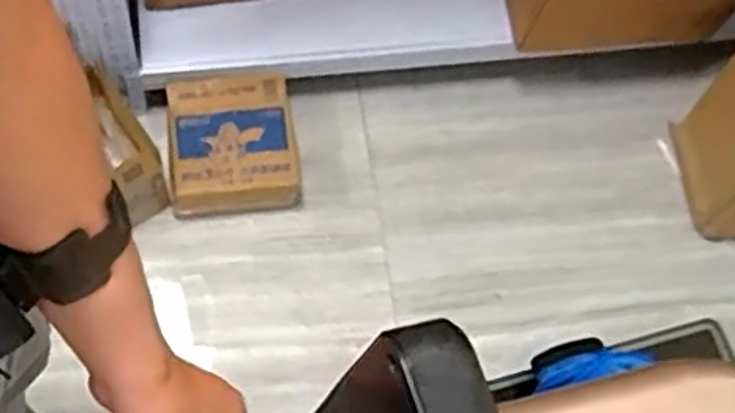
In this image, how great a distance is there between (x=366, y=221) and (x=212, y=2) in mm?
439

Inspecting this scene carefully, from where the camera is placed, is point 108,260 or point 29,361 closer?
point 108,260

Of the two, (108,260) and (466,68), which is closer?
(108,260)

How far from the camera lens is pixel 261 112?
1.505 metres

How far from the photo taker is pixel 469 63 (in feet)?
5.290

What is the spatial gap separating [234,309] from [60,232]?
1.058m

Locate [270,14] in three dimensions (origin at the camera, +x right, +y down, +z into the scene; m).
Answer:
(-0.164, -0.313, 1.498)

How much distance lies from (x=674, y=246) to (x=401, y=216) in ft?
1.483

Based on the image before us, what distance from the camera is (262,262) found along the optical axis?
1.492 meters

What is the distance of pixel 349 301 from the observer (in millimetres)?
1488

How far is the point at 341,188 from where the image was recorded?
1.563m

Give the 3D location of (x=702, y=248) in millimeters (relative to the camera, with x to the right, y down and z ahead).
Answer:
(545, 74, 1600)

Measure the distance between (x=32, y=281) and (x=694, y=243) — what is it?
134.3cm

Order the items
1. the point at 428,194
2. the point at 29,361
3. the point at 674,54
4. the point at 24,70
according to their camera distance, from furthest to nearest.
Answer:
1. the point at 674,54
2. the point at 428,194
3. the point at 29,361
4. the point at 24,70

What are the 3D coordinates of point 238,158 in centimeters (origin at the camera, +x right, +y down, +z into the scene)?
(-20.9, -7.6, 144.0)

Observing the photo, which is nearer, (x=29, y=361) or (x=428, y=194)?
(x=29, y=361)

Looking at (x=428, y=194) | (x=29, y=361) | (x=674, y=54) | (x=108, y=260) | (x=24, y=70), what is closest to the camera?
(x=24, y=70)

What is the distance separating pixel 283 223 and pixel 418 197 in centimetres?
23.6

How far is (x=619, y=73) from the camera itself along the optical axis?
171.3cm

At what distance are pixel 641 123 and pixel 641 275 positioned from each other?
0.290 m

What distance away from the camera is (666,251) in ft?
5.202

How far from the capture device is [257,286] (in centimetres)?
148.6

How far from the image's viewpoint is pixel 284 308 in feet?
4.875
